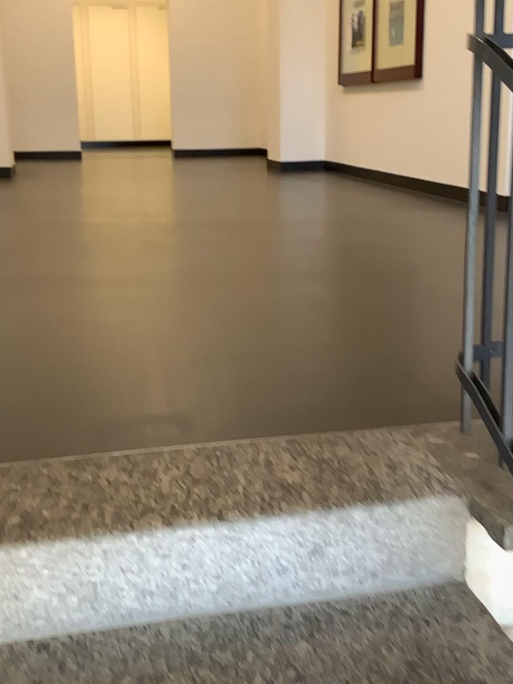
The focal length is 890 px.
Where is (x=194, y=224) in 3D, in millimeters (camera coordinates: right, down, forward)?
(-316, -595, 4476)

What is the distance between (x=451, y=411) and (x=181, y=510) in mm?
693

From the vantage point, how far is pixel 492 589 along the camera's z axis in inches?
59.3

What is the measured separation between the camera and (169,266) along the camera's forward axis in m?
3.49

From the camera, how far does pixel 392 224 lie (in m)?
4.45

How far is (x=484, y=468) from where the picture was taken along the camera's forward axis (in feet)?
5.19

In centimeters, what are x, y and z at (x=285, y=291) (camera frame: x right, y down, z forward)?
(10, -18, 305)

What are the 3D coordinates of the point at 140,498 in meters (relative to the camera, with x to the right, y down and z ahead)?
(-0.19, 0.26, 1.49)

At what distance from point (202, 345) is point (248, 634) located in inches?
43.7

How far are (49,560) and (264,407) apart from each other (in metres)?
0.67

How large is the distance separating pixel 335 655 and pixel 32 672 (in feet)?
1.43

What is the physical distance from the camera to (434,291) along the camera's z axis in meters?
3.05

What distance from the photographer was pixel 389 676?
1.29 metres

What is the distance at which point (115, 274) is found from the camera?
3.36 metres

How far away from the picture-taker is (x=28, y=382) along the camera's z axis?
6.88 ft

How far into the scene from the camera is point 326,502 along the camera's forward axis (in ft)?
4.84
